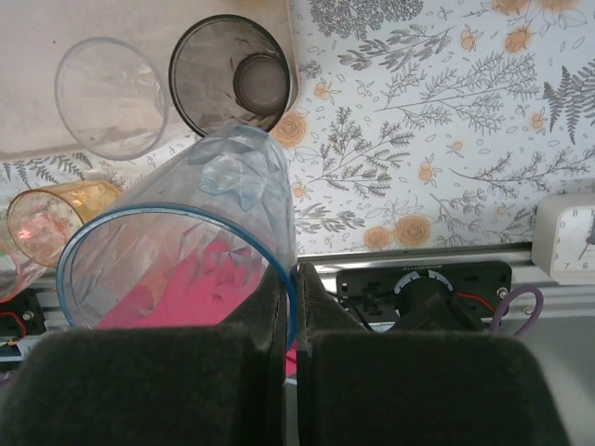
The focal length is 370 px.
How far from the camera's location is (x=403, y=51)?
0.35m

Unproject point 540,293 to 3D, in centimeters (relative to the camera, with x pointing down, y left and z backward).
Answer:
(8.3, -27.8, -41.7)

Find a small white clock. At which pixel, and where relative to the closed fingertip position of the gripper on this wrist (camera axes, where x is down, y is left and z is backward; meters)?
(571, 236), offset (-0.004, -0.281, -0.222)

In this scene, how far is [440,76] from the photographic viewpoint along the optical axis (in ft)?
1.18

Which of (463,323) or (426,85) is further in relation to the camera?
(426,85)

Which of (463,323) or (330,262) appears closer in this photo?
(463,323)

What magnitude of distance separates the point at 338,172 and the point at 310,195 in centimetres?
4.1

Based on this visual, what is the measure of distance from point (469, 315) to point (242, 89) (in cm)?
30.5

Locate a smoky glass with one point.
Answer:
(231, 88)

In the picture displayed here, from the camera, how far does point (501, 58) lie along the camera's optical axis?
1.144 ft

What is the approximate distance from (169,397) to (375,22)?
15.27 inches

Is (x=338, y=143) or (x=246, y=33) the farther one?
(x=338, y=143)

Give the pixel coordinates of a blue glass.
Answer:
(177,242)

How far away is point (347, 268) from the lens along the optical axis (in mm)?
439

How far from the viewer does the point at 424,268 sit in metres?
0.42

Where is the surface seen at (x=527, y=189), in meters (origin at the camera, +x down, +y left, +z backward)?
(-0.035, -0.244, -0.388)

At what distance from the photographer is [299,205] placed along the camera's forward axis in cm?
41.8

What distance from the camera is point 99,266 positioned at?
142 mm

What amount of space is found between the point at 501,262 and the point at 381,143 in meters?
0.20

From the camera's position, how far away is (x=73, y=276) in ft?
0.43

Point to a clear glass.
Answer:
[112,98]
